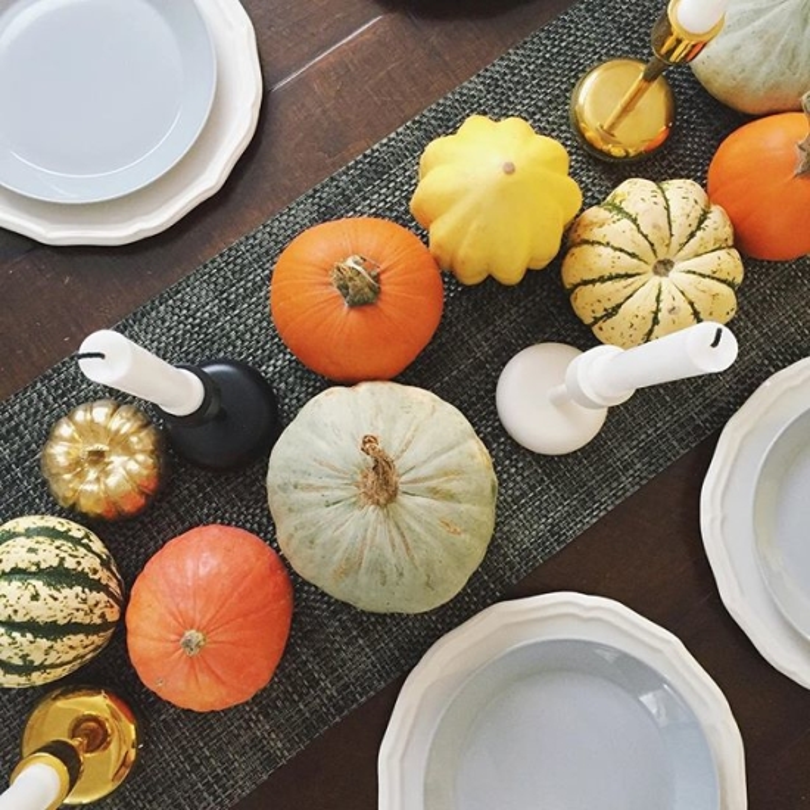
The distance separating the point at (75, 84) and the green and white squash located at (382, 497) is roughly 42.8 cm.
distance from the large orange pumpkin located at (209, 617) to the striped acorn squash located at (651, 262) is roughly 40.2 cm
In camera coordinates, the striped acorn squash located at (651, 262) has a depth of 105.8 cm.
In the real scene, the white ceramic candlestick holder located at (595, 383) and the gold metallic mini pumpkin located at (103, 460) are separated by 36.1 cm, point to point.
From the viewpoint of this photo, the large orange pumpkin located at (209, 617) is 98.4 cm away.
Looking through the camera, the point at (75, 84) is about 113.6 cm away.
